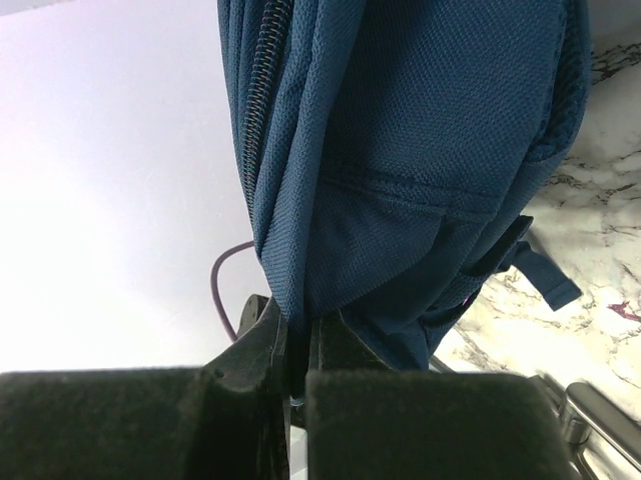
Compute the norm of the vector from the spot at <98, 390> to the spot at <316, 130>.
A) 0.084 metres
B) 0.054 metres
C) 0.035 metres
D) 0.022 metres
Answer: A
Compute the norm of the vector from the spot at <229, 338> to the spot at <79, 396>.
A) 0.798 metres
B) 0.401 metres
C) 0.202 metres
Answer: A
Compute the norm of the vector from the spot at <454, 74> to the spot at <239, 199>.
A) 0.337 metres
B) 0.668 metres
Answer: B
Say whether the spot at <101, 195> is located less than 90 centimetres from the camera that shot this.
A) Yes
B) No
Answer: A
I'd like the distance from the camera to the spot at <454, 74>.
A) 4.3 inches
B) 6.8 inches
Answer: A
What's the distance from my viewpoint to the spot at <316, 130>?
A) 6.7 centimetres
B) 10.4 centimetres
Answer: B
